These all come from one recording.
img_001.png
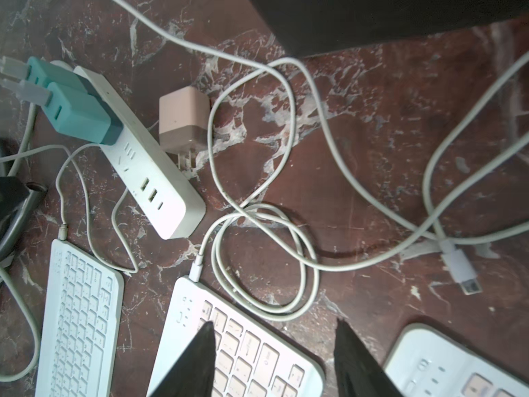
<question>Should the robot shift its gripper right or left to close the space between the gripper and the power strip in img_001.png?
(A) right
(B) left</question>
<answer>B</answer>
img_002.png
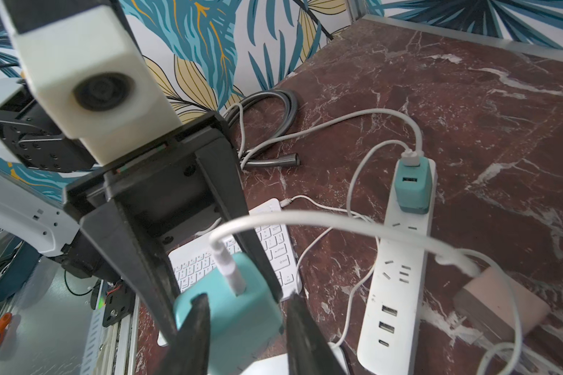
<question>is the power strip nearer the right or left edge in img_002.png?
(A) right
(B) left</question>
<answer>A</answer>
